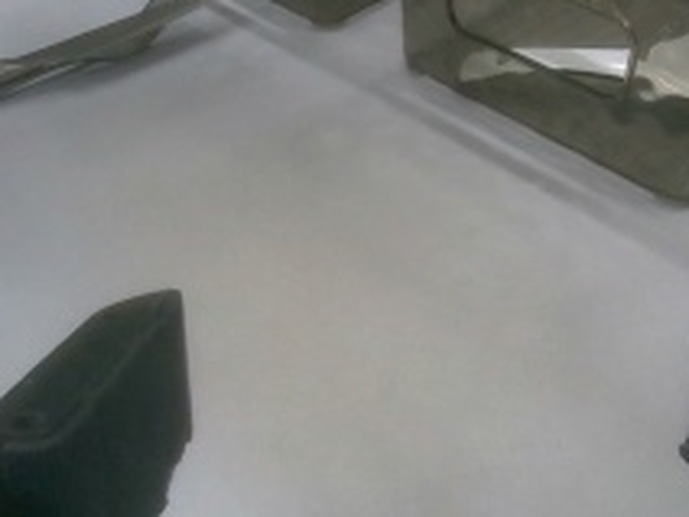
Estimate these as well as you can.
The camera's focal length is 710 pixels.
the spot at 69,391 depth from viewpoint: 0.074 m
the spot at 264,27 depth from viewpoint: 0.371 m
the spot at 573,50 depth from viewpoint: 0.249 m
